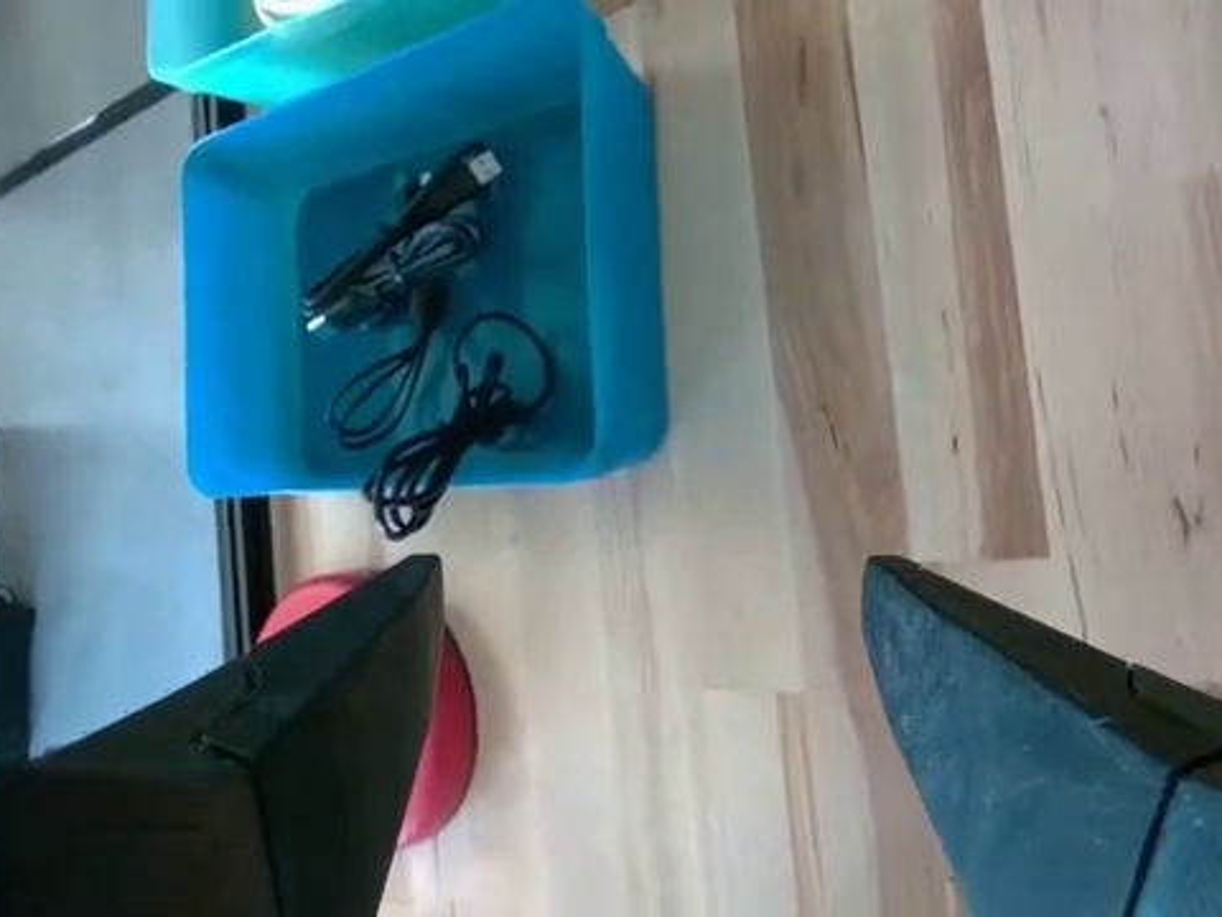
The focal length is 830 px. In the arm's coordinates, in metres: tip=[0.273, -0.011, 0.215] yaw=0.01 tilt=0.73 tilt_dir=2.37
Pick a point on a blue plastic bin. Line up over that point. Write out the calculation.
Blue plastic bin: at (520, 85)
Where the gripper would land: (947, 589)
Error right in the image ≈ -0.155 m
Error up in the image ≈ 0.225 m
Image right, in the arm's axes = (cos(yaw), sin(yaw)) = (cos(0.01), sin(0.01)) = (1.000, 0.010)
Image up, in the arm's axes = (-sin(yaw), cos(yaw)) = (-0.010, 1.000)
Move = error right × image right + error up × image up = -0.155 × (1.000, 0.010) + 0.225 × (-0.010, 1.000) = (-0.157, 0.223) m
Goal = tip + move = (0.273, -0.011) + (-0.157, 0.223) = (0.116, 0.212) m
Length of the move = √((-0.157)² + 0.223²) = 0.273 m
Lined up already (within 0.02 m)? 0.273 ≥ 0.02, so no
